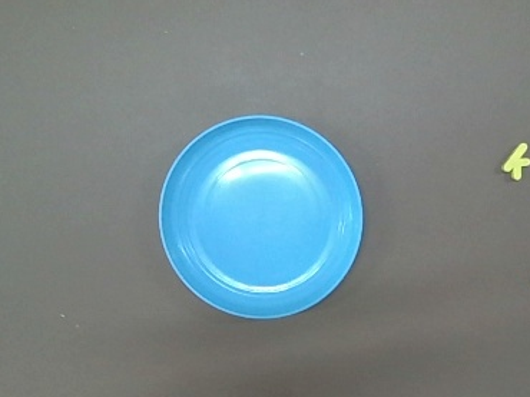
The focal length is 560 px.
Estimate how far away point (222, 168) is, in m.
0.550
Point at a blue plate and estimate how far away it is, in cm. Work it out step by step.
Pixel: (259, 201)
Edges: (159, 217), (361, 217)
Apparent span = 361 - 159 = 202 px
Actual span ≈ 19.7 cm
Distance = focal length × actual span / apparent span = 560 × 19.7 / 202 = 54.6 cm
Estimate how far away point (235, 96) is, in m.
0.545
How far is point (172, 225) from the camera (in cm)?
54.6
